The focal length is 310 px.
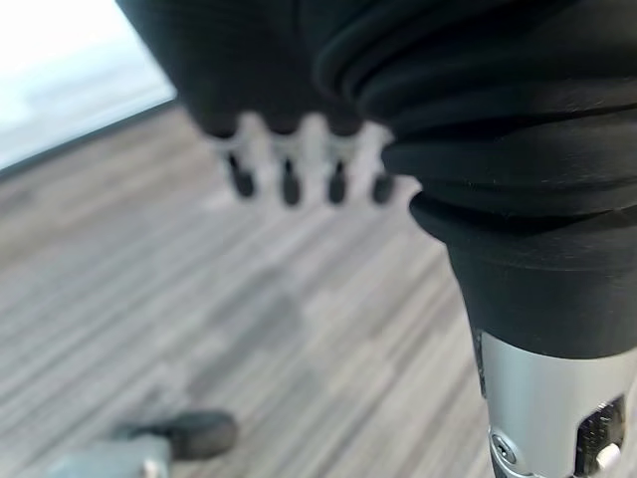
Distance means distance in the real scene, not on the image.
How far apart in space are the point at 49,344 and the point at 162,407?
0.692 feet

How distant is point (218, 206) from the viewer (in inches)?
26.28

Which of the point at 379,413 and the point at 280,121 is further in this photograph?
the point at 379,413

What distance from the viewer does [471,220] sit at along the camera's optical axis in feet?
0.275

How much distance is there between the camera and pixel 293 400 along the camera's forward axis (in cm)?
53.4

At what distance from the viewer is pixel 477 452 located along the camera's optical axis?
564mm

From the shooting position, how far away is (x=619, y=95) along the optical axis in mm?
58

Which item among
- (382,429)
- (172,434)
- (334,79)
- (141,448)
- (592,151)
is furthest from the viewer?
(382,429)

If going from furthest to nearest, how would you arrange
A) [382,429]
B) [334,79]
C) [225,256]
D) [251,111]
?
[225,256], [382,429], [251,111], [334,79]

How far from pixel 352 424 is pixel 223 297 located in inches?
12.75

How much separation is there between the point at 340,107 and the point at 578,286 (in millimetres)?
92

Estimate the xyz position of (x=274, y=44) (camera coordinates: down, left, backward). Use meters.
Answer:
(-0.060, 0.014, -0.088)

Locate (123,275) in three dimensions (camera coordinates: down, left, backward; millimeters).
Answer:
(34, 366, -569)

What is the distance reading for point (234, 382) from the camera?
20.79 inches

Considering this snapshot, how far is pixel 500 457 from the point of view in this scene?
0.141 m

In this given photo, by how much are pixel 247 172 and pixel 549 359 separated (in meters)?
0.183

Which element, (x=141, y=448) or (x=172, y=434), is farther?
(x=172, y=434)

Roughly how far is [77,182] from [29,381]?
37.2 cm

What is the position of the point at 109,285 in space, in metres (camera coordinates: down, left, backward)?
(0.051, 0.383, -0.556)

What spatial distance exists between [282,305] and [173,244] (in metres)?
0.244

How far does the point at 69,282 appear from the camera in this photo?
21.46 inches

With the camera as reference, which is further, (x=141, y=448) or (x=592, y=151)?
(x=141, y=448)

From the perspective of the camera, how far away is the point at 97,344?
514 mm
